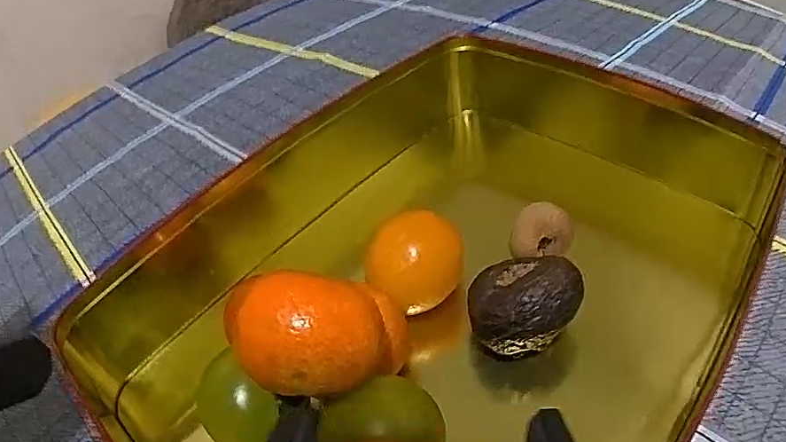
Does moving the small brown nut at 542,229 to the image centre require increasing its x-coordinate?
Answer: no
If the mandarin at 414,253 got shoved away from the small brown nut at 542,229, would it move to the right from the camera's view?
Answer: no
Reading the picture upward from its lower edge, which comes last, the dark brown wrinkled fruit at 522,305 or the small brown nut at 542,229?
Answer: the small brown nut
